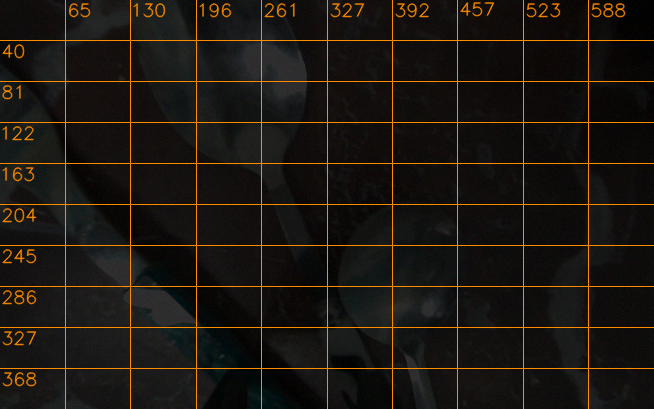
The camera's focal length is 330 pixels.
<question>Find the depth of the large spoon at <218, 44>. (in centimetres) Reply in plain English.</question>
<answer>Measured from the camera, the large spoon at <218, 44> is 8.1cm away.</answer>
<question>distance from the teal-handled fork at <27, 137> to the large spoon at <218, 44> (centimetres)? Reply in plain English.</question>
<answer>Straight-line distance, the teal-handled fork at <27, 137> to the large spoon at <218, 44>: 6.0cm.</answer>
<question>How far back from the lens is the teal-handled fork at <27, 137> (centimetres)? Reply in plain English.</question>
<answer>Along the camera's viewing axis, the teal-handled fork at <27, 137> is 8.7cm out.</answer>
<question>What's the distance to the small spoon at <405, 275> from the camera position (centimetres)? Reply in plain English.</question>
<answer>As far as I can tell, the small spoon at <405, 275> is 9.1cm from the camera.</answer>
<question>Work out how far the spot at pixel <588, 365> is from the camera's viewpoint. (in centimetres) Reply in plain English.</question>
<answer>From the lens, the spot at pixel <588, 365> is about 11.9cm away.</answer>
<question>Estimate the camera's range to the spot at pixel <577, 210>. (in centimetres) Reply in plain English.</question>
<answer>The spot at pixel <577, 210> lies at roughly 10.6cm from the camera.</answer>
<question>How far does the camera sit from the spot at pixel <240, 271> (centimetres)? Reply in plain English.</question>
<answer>The camera is separated from the spot at pixel <240, 271> by 10.3cm.</answer>
